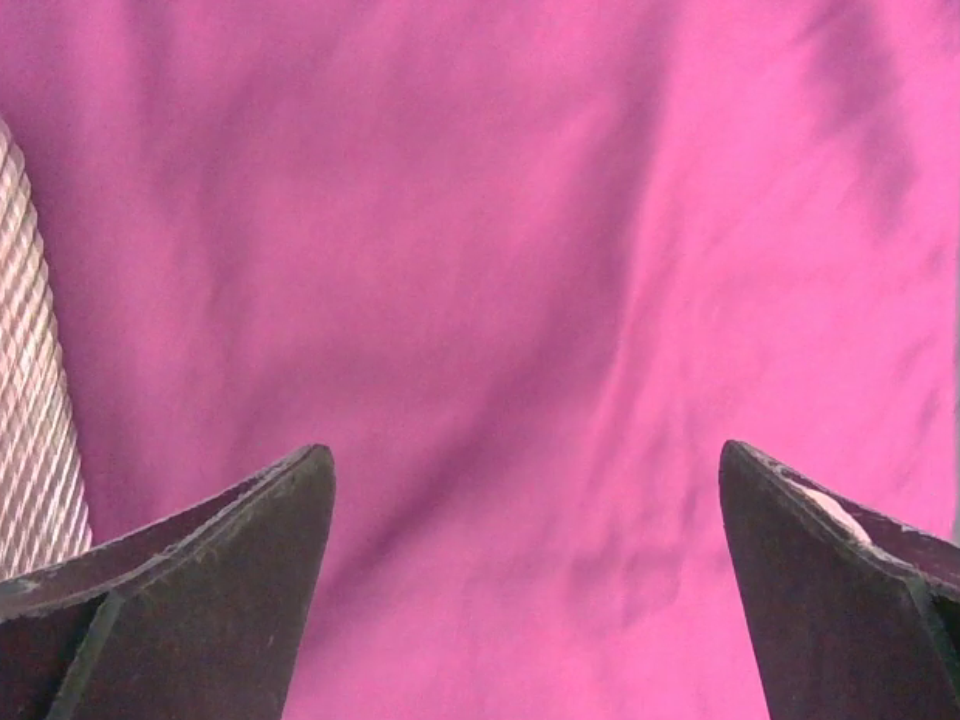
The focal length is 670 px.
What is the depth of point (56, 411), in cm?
24.6
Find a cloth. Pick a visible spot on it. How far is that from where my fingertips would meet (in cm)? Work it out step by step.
Where the fingertips would meet: pixel (523, 457), depth ≈ 14.9 cm
Cloth: pixel (514, 243), depth ≈ 24.6 cm
Ahead = object depth − fingertip depth = 24.6 − 14.9 = 9.7 cm
Right of the fingertips ≈ -0.5 cm
Down from the fingertips ≈ -6.6 cm
Straight-line distance = √(ahead² + right² + down²) = √(9.7² + (-0.5)² + (-6.6)²) = 11.7 cm
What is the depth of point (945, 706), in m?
0.068
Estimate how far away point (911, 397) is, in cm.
25.4
